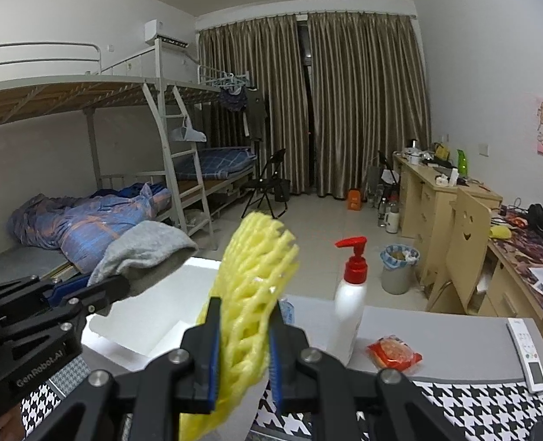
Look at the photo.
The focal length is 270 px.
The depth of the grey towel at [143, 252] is 0.17m.
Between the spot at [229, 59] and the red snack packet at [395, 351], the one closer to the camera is the red snack packet at [395, 351].
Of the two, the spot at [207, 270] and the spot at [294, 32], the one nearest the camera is the spot at [207, 270].
